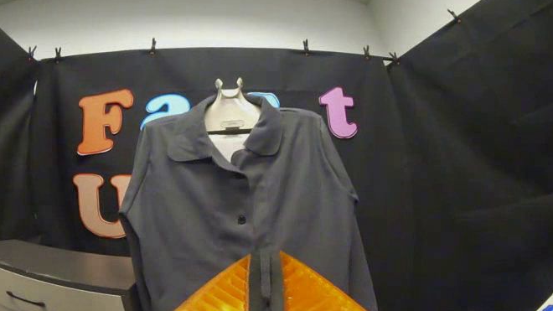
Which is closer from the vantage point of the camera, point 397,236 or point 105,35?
point 397,236

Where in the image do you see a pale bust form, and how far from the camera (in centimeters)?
[230, 112], 60.8 centimeters

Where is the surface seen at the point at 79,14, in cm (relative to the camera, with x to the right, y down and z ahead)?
(-172.8, -141.0, 163.7)

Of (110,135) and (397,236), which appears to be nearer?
(110,135)

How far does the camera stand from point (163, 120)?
1.937ft

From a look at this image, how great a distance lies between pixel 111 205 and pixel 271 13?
6.909ft

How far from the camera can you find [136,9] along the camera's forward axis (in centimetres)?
179.0

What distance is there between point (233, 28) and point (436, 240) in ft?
7.18

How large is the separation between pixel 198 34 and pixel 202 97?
1023 millimetres

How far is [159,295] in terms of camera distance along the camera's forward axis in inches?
17.05

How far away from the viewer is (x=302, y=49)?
1.46 m

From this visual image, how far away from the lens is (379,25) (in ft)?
7.40

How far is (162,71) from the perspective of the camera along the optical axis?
123.4 cm

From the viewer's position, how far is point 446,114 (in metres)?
1.20

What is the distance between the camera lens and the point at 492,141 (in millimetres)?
953

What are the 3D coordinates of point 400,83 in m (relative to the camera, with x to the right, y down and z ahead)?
(0.747, -0.483, 1.477)

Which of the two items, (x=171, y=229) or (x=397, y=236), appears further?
(x=397, y=236)

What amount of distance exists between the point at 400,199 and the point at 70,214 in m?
1.66
